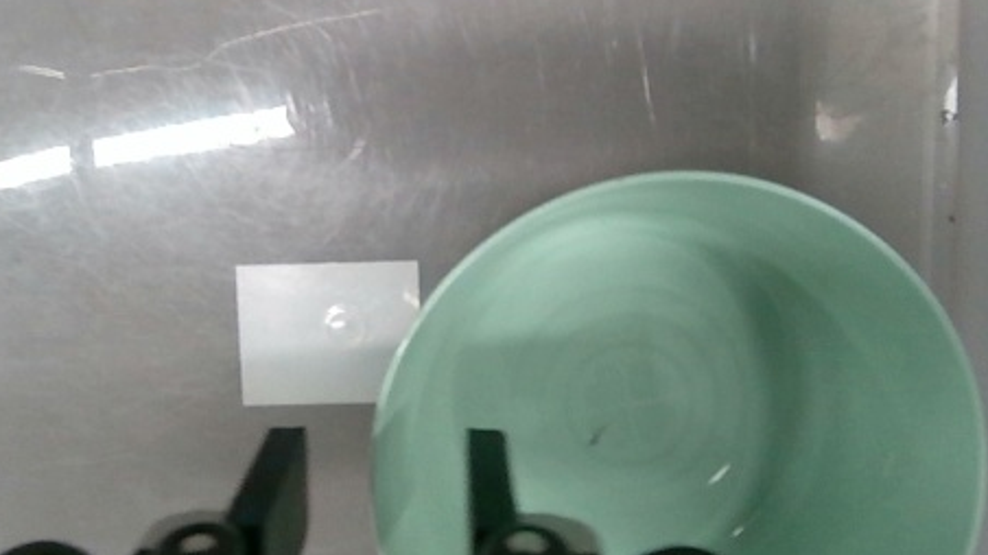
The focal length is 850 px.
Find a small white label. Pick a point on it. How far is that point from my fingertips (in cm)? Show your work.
Where the fingertips would meet: at (382, 510), depth ≈ 16.4 cm
Small white label: at (324, 328), depth ≈ 21.0 cm
Forward = object depth − fingertip depth = 21.0 − 16.4 = 4.6 cm
Right of the fingertips ≈ -1.7 cm
Down from the fingertips ≈ -2.8 cm
Distance = √(forward² + right² + down²) = √(4.6² + (-1.7)² + (-2.8)²) = 5.6 cm
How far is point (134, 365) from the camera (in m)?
0.21
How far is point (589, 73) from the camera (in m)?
0.20
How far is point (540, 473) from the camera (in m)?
0.21
